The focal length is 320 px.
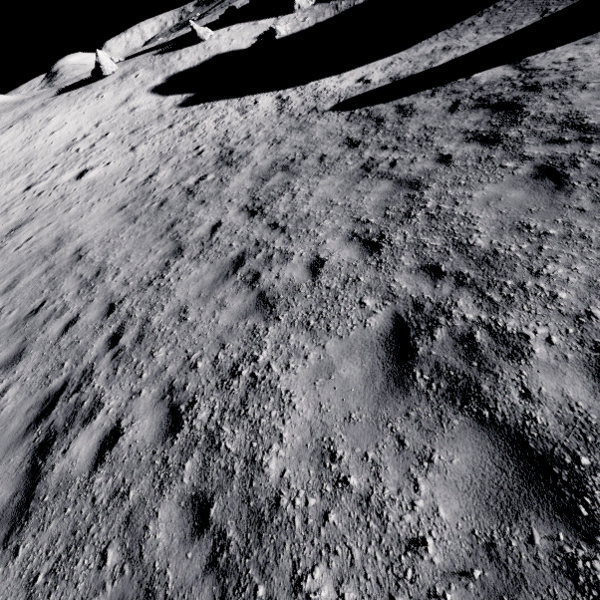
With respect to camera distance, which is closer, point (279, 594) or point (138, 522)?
point (279, 594)

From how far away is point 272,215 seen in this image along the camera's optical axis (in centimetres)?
802

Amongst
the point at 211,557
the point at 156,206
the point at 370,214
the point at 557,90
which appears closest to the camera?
the point at 211,557

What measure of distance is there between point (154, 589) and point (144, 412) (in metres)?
2.17

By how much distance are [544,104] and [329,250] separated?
21.3 ft

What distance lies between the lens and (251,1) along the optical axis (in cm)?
3285

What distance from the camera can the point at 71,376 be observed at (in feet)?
19.2

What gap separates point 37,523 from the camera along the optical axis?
3879 mm

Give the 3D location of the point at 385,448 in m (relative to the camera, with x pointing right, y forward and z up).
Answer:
(0.82, 3.05, -1.43)

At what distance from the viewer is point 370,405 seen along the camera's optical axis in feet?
11.2

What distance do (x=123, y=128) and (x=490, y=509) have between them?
26.1 metres

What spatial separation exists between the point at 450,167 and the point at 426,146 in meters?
1.78

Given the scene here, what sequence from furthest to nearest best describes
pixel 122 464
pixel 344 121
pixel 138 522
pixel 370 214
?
pixel 344 121 > pixel 370 214 > pixel 122 464 > pixel 138 522

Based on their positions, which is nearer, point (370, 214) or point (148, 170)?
point (370, 214)

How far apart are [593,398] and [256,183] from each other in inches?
378

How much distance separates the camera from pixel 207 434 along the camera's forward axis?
3.89 meters

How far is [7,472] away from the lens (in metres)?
4.68

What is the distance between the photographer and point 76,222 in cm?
1248

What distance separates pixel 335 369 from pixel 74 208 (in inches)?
579

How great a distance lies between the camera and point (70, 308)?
25.9ft

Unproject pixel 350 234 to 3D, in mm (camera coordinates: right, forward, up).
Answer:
(974, 6134, 1255)

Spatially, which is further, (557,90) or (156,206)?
(156,206)

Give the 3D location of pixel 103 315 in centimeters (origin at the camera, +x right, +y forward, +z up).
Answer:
(-433, 709, -34)
